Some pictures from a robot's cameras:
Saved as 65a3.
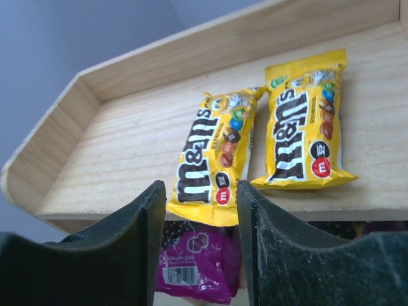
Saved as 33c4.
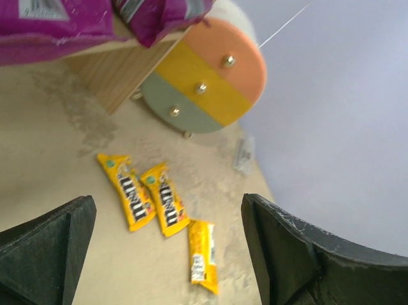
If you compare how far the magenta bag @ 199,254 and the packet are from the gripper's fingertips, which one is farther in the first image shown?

magenta bag

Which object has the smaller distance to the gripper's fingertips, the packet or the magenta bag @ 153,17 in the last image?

magenta bag

